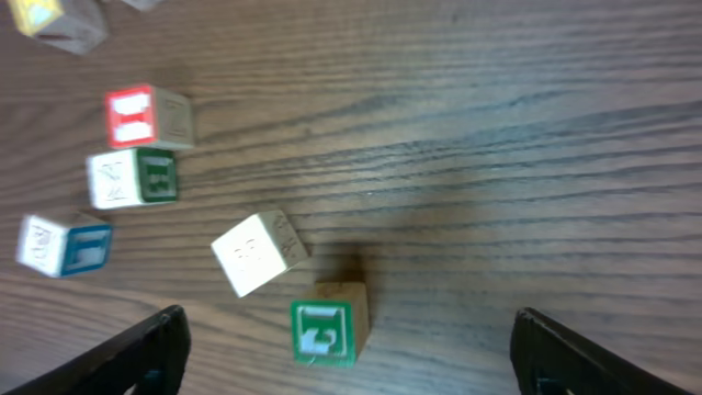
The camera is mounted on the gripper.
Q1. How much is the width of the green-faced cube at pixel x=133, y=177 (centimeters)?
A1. ~2.9 cm

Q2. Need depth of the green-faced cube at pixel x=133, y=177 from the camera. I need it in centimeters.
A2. ~18.4 cm

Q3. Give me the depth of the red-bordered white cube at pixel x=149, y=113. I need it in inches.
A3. ~7.1 in

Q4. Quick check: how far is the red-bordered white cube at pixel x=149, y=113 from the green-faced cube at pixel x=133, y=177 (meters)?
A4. ~0.034 m

